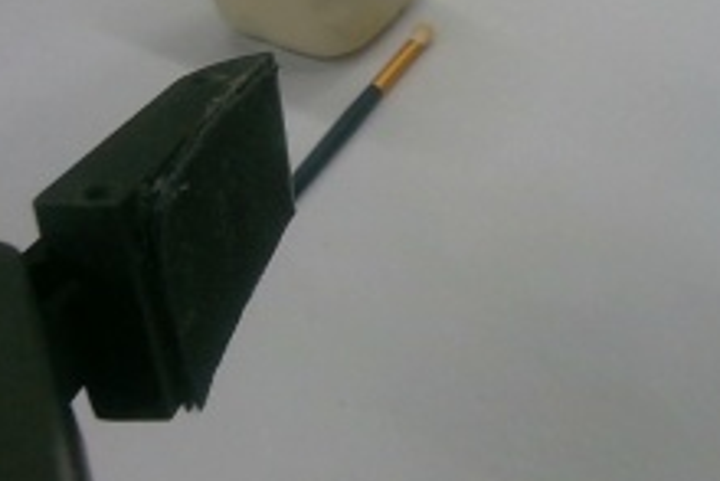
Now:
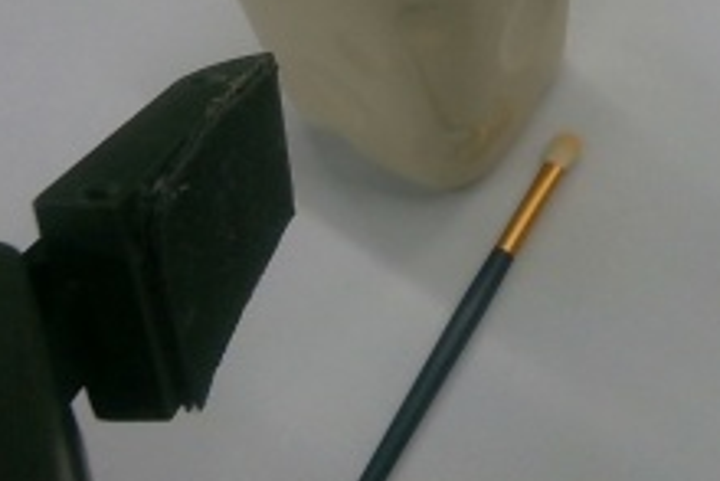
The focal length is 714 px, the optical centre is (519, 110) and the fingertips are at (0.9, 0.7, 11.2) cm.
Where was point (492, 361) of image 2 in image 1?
[371, 155]
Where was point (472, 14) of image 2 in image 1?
out of view
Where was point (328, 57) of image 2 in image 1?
out of view
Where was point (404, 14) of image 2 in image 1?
out of view
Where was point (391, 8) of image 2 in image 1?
out of view
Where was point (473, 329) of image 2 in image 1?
[351, 133]
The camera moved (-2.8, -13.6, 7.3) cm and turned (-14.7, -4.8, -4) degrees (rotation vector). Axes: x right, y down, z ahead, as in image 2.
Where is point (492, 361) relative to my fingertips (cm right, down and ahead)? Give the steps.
In image 1: (371, 155)
Lens distortion: small
Corrected for the turn = (371, 155) rotated by (14.7, 4.8, 4) degrees = (434, -38)
Parallax in y = -38 − 361 = -399 px
Pixels from centre = -38 − 110 = -148 px
Depth = (focal length × move down − pixels from centre × move ahead) ÷ parallax = (714 × (-13.6) − (-148) × 7.3) ÷ (-399) = (-9710.4 − (-1080.4)) ÷ (-399) = -8630 ÷ (-399) = 21.6 cm
Right of the camera = (x − centre x) × depth ÷ focal length = (492 − 519) × 21.6 ÷ 714 = -0.8 cm
Down from the camera = (y − centre y) × depth ÷ focal length = (361 − 110) × 21.6 ÷ 714 = 7.6 cm
From the fingertips = (right, down, depth) − fingertips = (-0.8, 7.6, 21.6) − (0.9, 0.7, 11.2) = (-1.7, 6.9, 10.4) cm
If I closed now, would that point be between the fingertips? no
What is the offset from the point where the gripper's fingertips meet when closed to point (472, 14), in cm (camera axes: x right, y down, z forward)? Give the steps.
In image 1: out of view, so can't triangulate
Depth ≈ 17.2 cm
Right of the camera = (x − centre x) × depth ÷ focal length = (472 − 519) × 17.2 ÷ 714 = -1.1 cm
Down from the camera = (y − centre y) × depth ÷ focal length = (14 − 110) × 17.2 ÷ 714 = -2.3 cm
From the fingertips = (right, down, depth) − fingertips = (-1.1, -2.3, 17.2) − (0.9, 0.7, 11.2) = (-2.0, -3.0, 6.0) cm
If I closed now, would that point be between the fingertips? no
